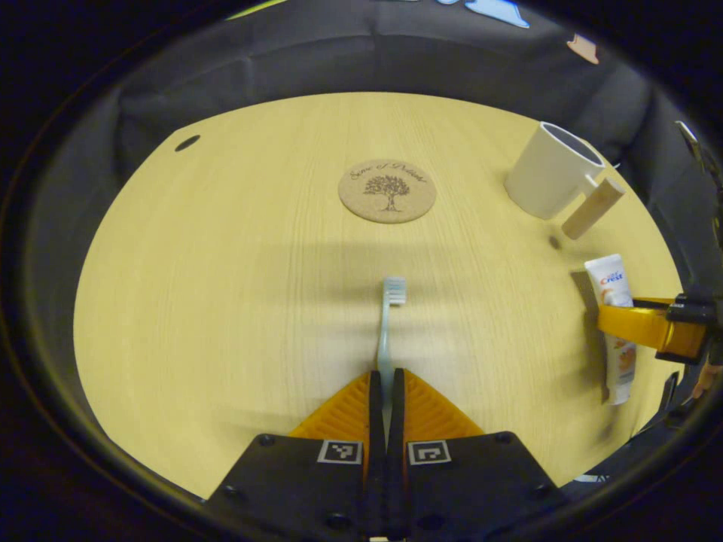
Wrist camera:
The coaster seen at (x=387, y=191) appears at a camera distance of 230 millimetres.
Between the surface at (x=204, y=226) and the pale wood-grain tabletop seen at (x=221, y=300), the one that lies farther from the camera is the surface at (x=204, y=226).
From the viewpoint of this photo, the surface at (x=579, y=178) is 142 millimetres away.
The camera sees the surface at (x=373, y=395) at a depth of 111 millimetres.
